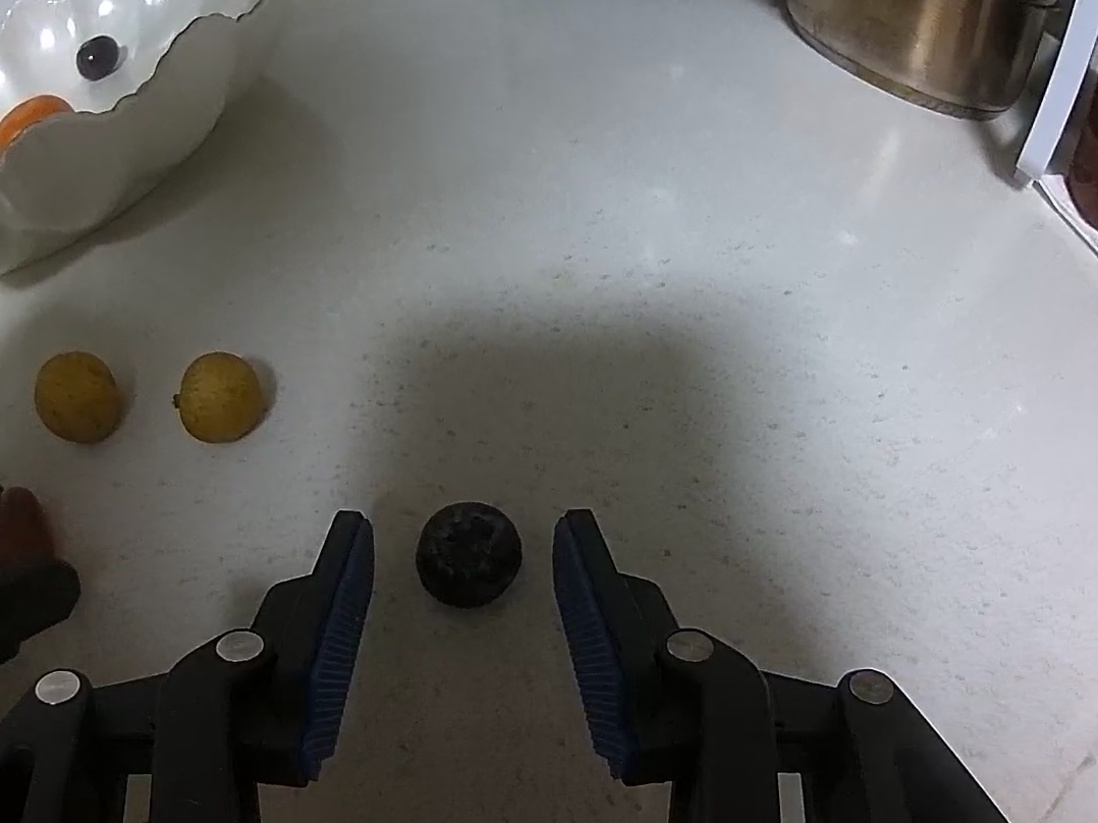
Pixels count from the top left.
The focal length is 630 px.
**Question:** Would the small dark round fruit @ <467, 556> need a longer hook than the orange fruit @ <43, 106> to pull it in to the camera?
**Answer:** no

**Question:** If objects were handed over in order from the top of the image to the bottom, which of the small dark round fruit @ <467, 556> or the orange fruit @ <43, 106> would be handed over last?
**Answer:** the small dark round fruit

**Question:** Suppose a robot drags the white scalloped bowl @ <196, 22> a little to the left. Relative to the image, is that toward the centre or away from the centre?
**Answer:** away from the centre

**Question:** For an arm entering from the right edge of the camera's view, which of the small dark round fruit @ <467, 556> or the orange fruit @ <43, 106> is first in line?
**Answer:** the small dark round fruit

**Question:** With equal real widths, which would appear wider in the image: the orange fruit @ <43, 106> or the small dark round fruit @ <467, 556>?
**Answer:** the small dark round fruit

